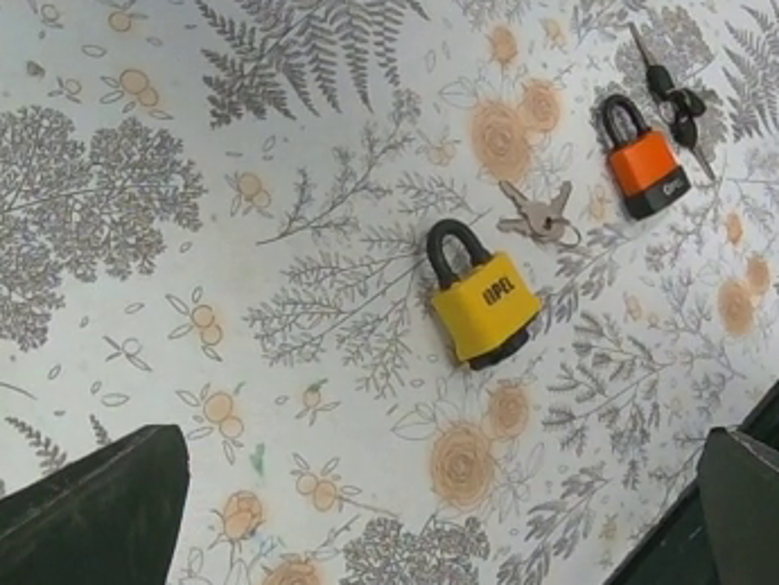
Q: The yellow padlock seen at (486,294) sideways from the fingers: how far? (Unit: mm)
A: Around 16mm right.
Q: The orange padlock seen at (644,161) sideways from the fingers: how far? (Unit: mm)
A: Around 112mm right.
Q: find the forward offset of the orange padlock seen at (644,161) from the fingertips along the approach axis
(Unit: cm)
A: I'd say 33.1cm.
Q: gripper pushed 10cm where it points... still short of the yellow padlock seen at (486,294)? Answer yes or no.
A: yes
